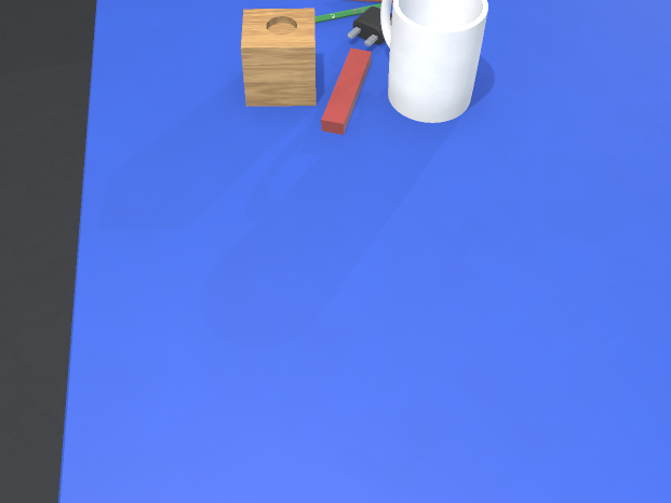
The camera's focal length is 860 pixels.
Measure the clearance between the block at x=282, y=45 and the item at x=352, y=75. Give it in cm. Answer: 1.5
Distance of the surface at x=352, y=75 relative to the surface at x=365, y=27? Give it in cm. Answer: 7.5
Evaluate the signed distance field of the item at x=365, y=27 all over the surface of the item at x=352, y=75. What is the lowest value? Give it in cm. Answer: 1.3
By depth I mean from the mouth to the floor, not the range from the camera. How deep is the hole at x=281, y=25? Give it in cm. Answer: 0.8
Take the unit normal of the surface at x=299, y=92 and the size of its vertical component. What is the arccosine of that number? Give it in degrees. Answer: 90
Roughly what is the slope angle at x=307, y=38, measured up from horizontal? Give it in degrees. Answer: 0
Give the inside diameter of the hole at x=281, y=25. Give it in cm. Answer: 3.0
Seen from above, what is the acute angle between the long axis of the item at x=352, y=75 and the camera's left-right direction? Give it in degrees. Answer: 75
